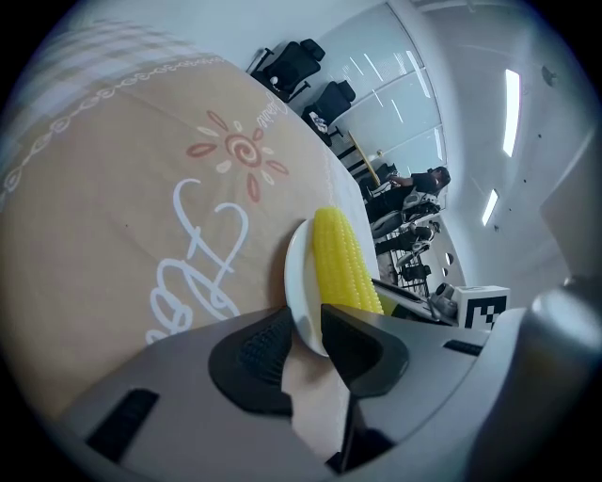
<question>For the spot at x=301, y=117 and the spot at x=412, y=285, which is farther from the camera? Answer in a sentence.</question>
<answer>Seen from the camera, of the spot at x=301, y=117 and the spot at x=412, y=285 the further one is the spot at x=412, y=285.</answer>
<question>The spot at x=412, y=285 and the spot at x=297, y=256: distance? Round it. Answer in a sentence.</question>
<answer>A straight line from the spot at x=412, y=285 to the spot at x=297, y=256 would be 476 centimeters long.</answer>
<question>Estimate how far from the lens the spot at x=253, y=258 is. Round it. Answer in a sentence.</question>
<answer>Relative to the camera, the spot at x=253, y=258 sits at a depth of 10 centimeters.</answer>
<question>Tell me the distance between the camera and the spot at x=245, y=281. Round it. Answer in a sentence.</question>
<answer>From the lens, the spot at x=245, y=281 is about 9 centimeters away.</answer>
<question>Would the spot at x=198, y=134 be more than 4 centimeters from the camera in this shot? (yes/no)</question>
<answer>Yes.</answer>
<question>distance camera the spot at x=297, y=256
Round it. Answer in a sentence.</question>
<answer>Measured from the camera, the spot at x=297, y=256 is 13 centimeters away.</answer>
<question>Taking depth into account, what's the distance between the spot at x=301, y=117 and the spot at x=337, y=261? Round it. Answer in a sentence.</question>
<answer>As the crow flies, the spot at x=301, y=117 to the spot at x=337, y=261 is 219 centimeters.</answer>
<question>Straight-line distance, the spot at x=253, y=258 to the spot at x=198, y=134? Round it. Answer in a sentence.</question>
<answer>The estimated distance from the spot at x=198, y=134 to the spot at x=253, y=258 is 12 centimeters.</answer>
